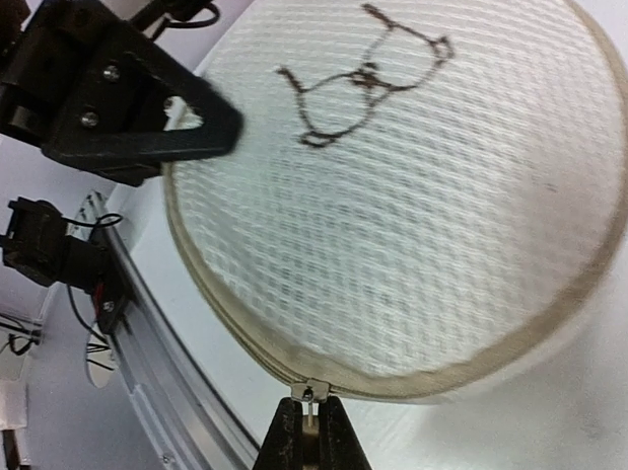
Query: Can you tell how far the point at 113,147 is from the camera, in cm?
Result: 11.5
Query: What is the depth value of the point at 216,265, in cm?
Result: 10.3
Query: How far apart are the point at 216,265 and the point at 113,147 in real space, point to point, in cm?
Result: 6.5
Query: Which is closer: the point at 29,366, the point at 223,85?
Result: point at 223,85
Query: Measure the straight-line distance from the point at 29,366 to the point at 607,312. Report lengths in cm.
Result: 85.5
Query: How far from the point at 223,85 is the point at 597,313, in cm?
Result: 21.5
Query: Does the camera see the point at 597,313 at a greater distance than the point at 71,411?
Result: no
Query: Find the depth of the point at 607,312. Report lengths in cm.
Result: 13.9
